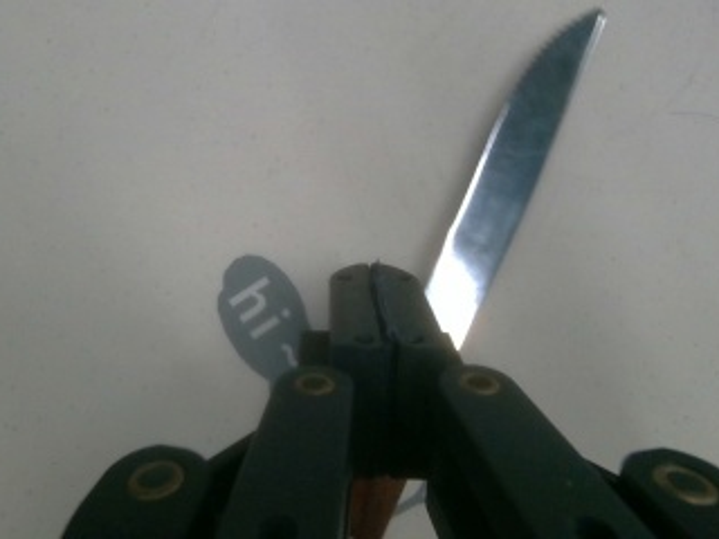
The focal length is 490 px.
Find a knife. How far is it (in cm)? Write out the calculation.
Position in the image: (511, 178)
Edge pixels: (482, 158), (537, 181)
Size in pixels = √((537 − 482)² + (181 − 158)²) = 60 px
Actual size ≈ 1.6 cm
Depth = focal length × actual size ÷ size in pixels = 490 × 1.6 ÷ 60 = 13.1 cm
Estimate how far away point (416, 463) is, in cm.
7.6
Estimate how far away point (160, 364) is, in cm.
10.8
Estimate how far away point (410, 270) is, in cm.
11.8
